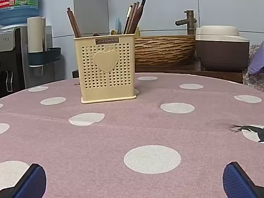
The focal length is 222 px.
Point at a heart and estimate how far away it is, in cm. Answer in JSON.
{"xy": [107, 68], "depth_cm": 50.0}
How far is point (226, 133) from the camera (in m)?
0.32
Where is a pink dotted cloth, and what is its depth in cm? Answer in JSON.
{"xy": [151, 186], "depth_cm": 21.7}
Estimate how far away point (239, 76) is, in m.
0.81
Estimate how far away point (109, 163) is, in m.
0.27
